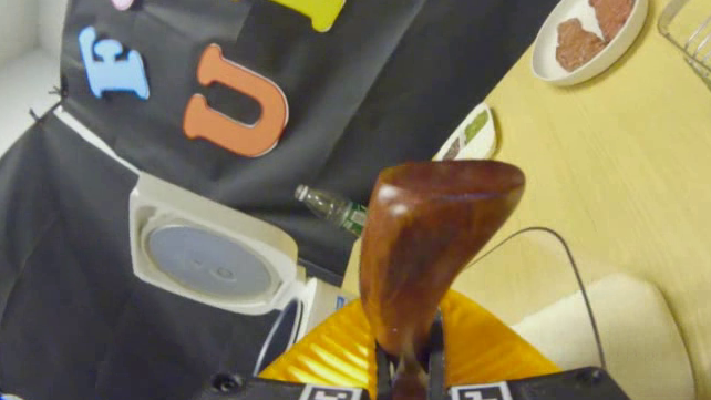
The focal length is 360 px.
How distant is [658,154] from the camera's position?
0.20m

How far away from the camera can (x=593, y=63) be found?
29.1cm

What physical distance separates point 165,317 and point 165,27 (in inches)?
41.14

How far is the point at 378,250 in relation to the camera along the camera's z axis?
0.08 m

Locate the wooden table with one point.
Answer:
(686, 183)

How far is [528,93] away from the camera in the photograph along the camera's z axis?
469 millimetres

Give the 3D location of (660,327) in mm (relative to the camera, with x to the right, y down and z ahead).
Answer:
(168, 95, 134)

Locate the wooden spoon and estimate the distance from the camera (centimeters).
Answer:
[429, 249], 7.6 centimeters

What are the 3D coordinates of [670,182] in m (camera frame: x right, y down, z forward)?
(0.227, -0.003, 0.183)

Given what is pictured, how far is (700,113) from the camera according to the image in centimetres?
16.3

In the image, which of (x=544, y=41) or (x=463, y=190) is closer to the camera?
(x=463, y=190)

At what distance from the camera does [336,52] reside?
0.74 meters

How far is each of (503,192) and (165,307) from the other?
4.385ft

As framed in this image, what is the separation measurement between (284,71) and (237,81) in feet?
0.43

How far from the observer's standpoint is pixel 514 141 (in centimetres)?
45.3

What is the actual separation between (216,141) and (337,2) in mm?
537

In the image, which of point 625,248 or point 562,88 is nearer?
point 625,248

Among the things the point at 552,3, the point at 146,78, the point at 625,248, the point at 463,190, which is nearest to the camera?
the point at 463,190

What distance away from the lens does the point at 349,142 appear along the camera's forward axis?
2.855ft
